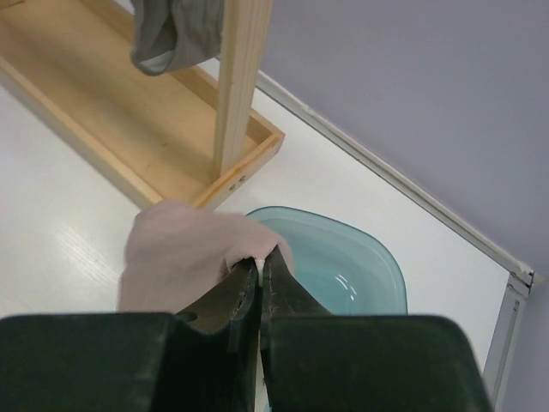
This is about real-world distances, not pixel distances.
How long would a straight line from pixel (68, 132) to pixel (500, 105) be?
0.620 metres or so.
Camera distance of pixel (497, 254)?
0.632 metres or so.
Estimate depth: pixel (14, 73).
I'd say 0.482 metres.
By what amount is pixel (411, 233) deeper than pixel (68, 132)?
My estimate is 0.120 metres.
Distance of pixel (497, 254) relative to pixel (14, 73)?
Roughly 0.856 metres in a straight line.
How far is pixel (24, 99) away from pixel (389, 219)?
Straight line: 0.615 metres.
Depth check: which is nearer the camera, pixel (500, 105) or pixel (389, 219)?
Pixel (500, 105) sits closer.
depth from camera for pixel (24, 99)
Approximately 0.504 metres.
